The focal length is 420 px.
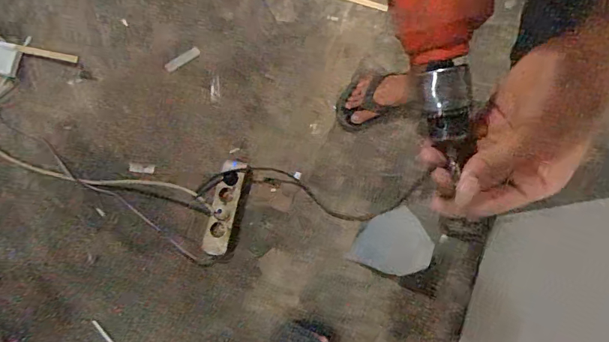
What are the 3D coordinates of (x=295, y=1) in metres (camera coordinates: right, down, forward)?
(-0.025, -0.486, 1.203)

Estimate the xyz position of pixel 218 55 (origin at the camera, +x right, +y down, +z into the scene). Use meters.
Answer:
(-0.264, -0.356, 1.286)

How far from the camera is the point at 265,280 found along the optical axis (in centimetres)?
108.4

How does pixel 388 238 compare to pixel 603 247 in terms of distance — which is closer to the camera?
pixel 603 247

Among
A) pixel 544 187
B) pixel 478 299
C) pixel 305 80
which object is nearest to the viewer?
pixel 544 187

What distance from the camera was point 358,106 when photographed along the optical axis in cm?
115.3

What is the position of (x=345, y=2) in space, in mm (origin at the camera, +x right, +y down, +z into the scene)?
(119, -490, 1218)

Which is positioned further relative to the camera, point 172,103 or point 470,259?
point 172,103

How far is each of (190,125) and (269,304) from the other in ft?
1.838

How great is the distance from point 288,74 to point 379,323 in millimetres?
699

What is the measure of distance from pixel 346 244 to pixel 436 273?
239 millimetres

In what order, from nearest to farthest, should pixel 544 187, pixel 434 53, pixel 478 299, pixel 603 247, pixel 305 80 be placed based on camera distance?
1. pixel 434 53
2. pixel 544 187
3. pixel 603 247
4. pixel 478 299
5. pixel 305 80

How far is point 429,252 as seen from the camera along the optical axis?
1061 millimetres

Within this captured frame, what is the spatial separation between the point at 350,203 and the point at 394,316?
0.305m

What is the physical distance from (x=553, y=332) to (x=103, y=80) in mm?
1190

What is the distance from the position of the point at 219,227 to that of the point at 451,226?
600 millimetres

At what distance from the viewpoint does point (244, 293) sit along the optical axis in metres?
1.080

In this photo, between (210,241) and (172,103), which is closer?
(210,241)

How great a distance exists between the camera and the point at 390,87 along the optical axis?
1153 millimetres

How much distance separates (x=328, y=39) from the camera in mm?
1193

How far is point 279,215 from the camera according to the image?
1114 mm

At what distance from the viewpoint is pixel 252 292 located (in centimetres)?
108.4

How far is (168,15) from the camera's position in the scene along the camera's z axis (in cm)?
134.8
